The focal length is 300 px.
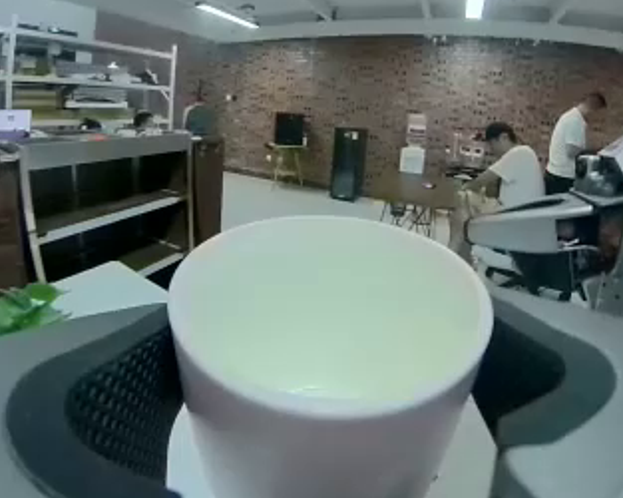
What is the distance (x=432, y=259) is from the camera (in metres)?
0.08

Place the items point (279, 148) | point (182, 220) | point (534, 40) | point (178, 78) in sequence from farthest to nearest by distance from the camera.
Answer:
point (178, 78) > point (279, 148) > point (534, 40) > point (182, 220)

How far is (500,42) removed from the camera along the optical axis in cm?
285.4

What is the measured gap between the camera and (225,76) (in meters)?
4.80

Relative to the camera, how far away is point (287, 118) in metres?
4.11

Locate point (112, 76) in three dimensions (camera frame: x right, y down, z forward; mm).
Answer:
(-2292, -1762, 2629)

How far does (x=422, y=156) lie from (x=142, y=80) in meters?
3.77

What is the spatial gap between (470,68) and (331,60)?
6.818 feet

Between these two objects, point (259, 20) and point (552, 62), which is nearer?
point (552, 62)

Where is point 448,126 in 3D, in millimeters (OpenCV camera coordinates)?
(1895, -1578, 3609)

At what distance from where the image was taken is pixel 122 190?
1427 mm

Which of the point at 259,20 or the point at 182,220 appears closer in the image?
the point at 182,220

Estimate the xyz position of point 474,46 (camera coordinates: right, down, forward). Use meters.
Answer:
(2.209, -2.529, 3.020)

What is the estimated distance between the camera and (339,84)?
401.1cm

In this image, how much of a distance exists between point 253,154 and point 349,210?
7.448 ft

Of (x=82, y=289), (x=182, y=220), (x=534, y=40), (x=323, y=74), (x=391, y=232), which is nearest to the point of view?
(x=391, y=232)

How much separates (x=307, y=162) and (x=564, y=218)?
478.0cm

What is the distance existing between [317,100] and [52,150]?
4.16 meters

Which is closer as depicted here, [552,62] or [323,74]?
[552,62]

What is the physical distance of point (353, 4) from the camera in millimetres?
3339

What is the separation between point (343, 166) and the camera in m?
4.07

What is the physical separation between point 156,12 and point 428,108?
4203 millimetres

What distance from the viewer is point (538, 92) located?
2.92m
